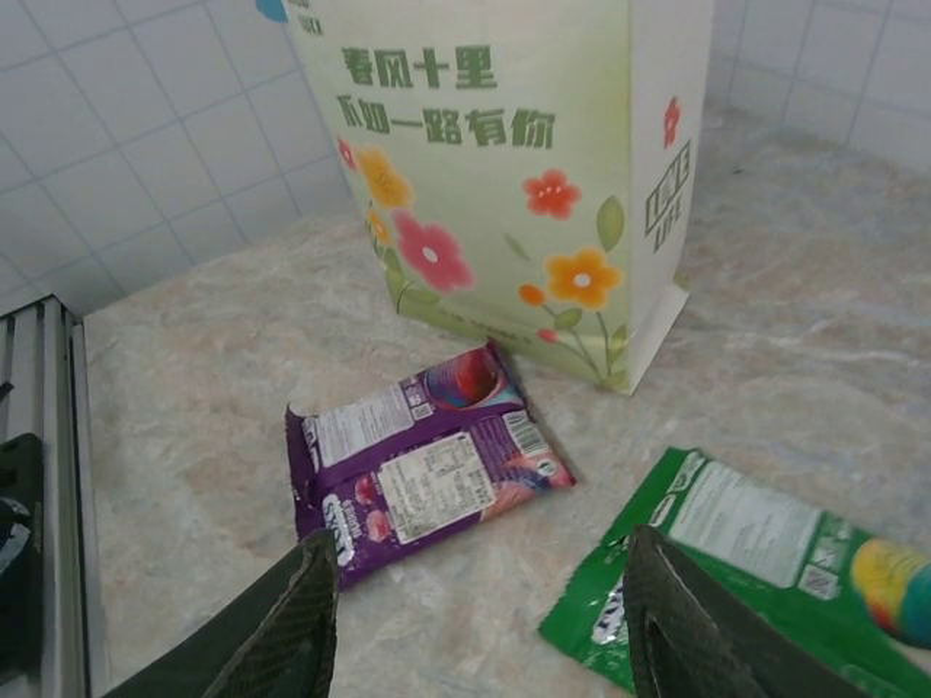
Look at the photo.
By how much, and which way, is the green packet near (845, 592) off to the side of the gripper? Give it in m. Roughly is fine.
right by 0.16 metres
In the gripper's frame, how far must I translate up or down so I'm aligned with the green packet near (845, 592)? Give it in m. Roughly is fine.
down by 0.13 metres
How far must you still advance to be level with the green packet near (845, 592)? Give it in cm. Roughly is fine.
11 centimetres
